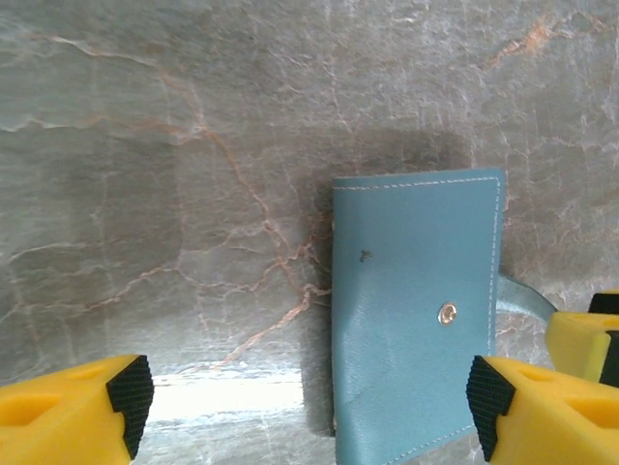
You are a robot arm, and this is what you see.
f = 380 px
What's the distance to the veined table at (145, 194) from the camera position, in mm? 110 millimetres from the camera.
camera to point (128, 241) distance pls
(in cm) Estimated at 11.0 centimetres.
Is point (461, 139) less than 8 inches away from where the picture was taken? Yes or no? Yes.
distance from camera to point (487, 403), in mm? It's about 85 millimetres away.
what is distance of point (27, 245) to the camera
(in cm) Close to 10.0 centimetres.
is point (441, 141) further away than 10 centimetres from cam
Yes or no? Yes.
